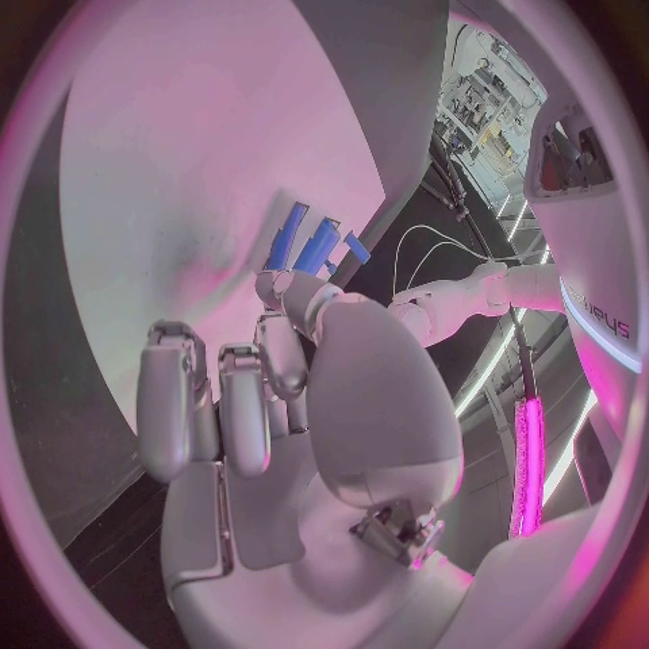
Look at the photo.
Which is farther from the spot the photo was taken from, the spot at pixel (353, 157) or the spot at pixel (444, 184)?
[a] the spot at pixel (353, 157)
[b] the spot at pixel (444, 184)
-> [b]
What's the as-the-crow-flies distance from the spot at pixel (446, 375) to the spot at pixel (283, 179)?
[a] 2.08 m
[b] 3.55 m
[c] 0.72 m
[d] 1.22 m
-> [d]
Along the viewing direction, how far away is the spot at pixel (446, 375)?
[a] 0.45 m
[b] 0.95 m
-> [b]
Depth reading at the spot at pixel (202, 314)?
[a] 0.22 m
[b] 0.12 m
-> [b]
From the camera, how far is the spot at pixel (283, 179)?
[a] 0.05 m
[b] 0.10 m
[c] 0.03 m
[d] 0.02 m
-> [b]
